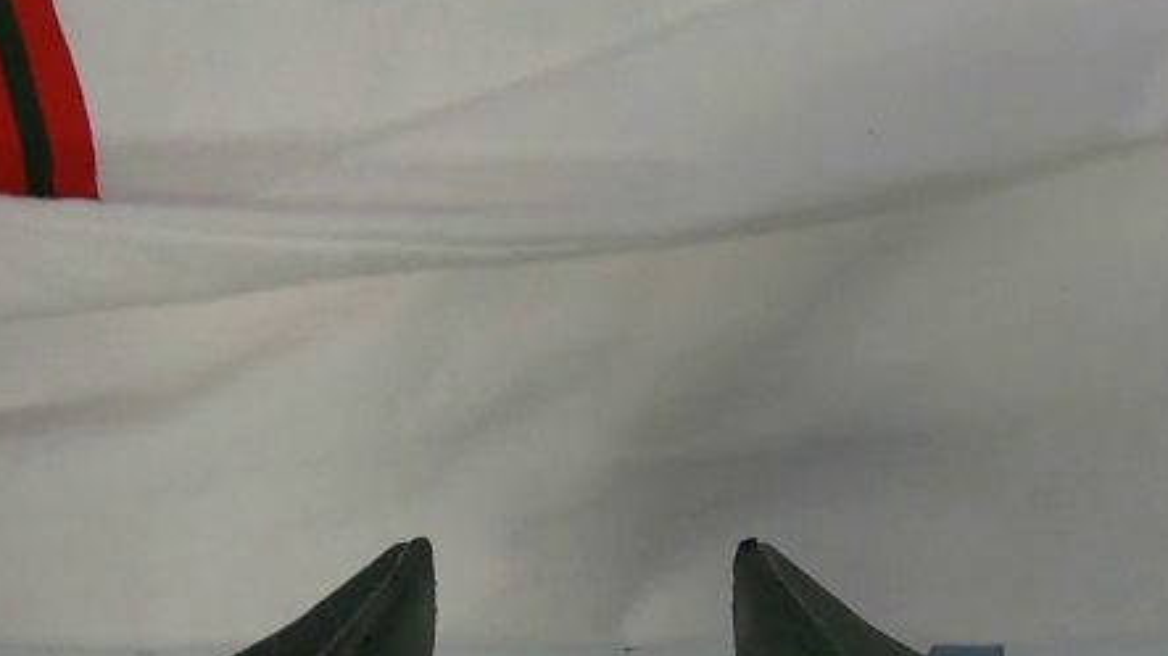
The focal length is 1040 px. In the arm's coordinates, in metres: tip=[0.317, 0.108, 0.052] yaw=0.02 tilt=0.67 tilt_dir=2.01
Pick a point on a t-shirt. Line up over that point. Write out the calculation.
T-shirt: pixel (597, 404)
Going straight down, the gripper lands at: (653, 485)
Gap right in the image ≈ -0.011 m
Gap up in the image ≈ 0.014 m
Image right, in the arm's axes = (cos(yaw), sin(yaw)) = (cos(0.02), sin(0.02)) = (1.000, 0.020)
Image up, in the arm's axes = (-sin(yaw), cos(yaw)) = (-0.020, 1.000)
Move = gap right · image right + gap up · image up = -0.011 · (1.000, 0.020) + 0.014 · (-0.020, 1.000) = (-0.011, 0.014) m
New position = tip + move = (0.317, 0.108) + (-0.011, 0.014) = (0.306, 0.122) m
Length of the move = √((-0.011)² + 0.014²) = 0.018 m
Lined up to begin with (within 0.02 m)? 0.018 < 0.02, so yes
